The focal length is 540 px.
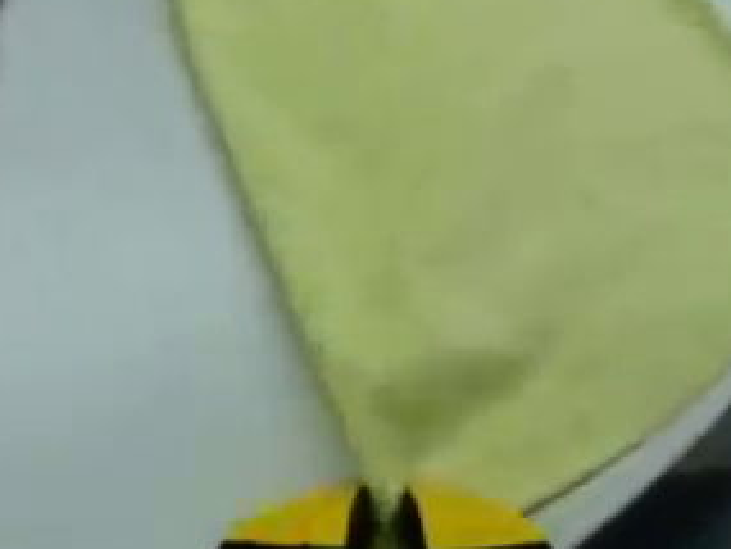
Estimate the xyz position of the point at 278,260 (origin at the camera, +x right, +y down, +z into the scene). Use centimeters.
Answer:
(-2.3, -0.4, 14.2)

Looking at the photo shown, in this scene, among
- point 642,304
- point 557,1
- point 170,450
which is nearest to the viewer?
point 170,450

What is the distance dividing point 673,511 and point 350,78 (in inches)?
7.14

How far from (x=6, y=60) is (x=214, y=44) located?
2.86 inches

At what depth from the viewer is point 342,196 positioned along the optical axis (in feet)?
0.510

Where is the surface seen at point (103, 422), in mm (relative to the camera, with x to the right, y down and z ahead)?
(-61, 35, 114)

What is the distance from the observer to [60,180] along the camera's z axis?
133mm

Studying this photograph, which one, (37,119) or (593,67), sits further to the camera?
(593,67)

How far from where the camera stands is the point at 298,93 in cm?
16.6

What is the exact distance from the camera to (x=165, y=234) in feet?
0.447

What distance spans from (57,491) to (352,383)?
77mm

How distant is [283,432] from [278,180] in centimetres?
6.9

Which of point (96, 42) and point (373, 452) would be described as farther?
point (96, 42)

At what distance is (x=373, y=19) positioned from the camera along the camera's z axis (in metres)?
0.188

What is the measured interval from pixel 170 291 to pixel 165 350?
0.050 feet

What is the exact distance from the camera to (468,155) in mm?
175

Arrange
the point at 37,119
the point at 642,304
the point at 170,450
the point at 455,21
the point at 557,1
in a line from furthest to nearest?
1. the point at 557,1
2. the point at 455,21
3. the point at 642,304
4. the point at 37,119
5. the point at 170,450

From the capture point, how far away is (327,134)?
16.2 cm

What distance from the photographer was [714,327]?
0.598 ft

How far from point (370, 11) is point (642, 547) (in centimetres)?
21.0

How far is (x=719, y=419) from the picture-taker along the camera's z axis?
0.548 ft

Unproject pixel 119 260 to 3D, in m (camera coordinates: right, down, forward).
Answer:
(-0.063, -0.003, 0.130)

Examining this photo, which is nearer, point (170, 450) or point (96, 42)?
point (170, 450)
